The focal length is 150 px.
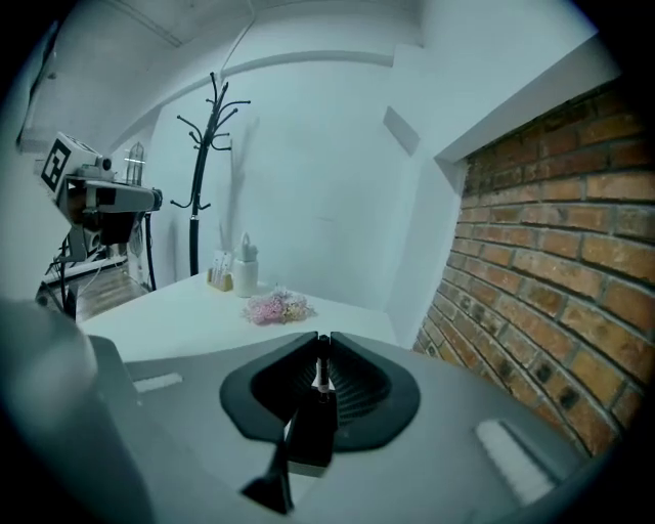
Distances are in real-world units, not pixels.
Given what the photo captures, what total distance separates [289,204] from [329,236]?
0.857 feet

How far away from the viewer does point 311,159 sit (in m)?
0.676

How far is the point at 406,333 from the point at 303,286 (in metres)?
0.561

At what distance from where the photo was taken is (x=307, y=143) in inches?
26.01

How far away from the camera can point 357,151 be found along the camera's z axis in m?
0.635

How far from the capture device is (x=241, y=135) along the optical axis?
697mm

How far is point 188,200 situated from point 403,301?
1.426 m

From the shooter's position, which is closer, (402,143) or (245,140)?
(402,143)

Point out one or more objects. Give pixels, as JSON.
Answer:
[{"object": "thin pen", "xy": [322, 380]}]

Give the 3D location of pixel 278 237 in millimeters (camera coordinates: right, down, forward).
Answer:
(-256, -109, 786)

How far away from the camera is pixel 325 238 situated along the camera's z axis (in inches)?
29.36

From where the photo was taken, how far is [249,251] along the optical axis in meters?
0.445

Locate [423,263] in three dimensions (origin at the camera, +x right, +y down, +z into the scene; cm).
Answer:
(37.6, 1.9, 55.5)

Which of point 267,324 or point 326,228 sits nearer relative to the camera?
point 267,324

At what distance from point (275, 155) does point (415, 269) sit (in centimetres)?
85.8

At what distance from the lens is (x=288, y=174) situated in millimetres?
709

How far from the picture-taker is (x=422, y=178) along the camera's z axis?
498 millimetres

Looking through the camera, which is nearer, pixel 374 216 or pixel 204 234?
pixel 374 216
